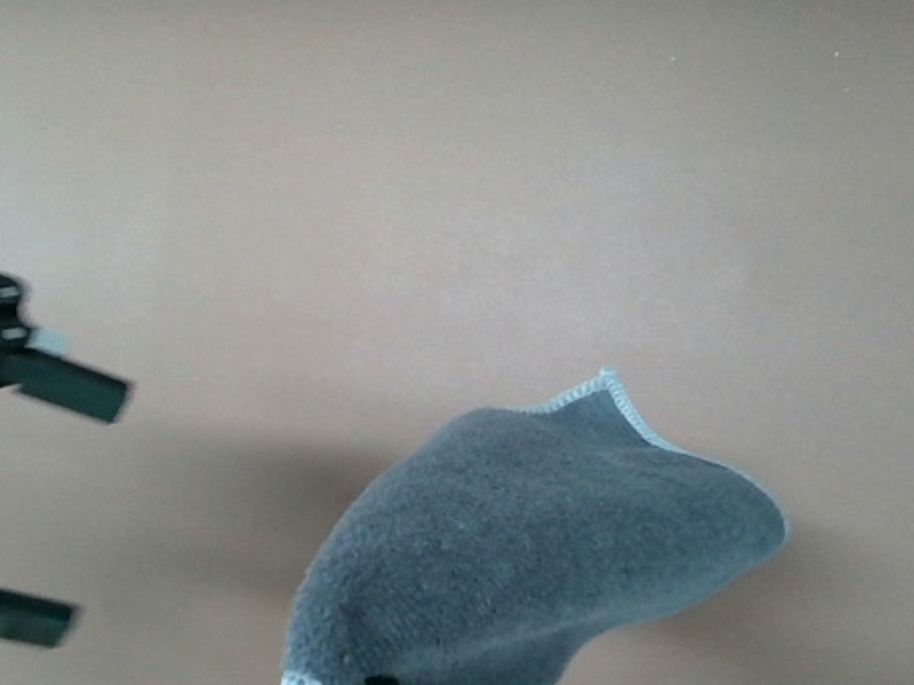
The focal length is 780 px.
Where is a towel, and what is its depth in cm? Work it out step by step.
Pixel: (543, 527)
Edges: (415, 454), (572, 657)
Apparent size = √((572 − 415)² + (657 − 454)²) = 257 px
Real size ≈ 6.8 cm
Distance = focal length × real size / apparent size = 780 × 6.8 / 257 = 20.6 cm
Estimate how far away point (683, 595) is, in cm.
23.2
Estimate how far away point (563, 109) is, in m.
0.53
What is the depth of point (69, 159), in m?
0.68
